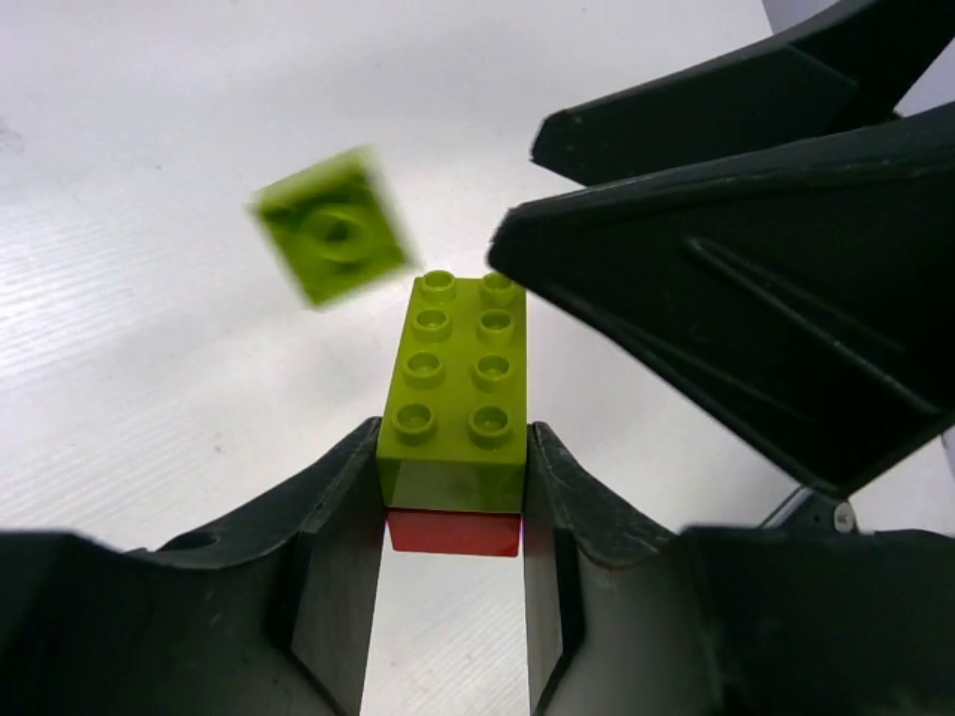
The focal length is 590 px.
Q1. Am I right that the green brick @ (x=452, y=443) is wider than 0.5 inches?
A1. Yes.

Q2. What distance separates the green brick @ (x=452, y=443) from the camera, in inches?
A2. 4.8 inches.

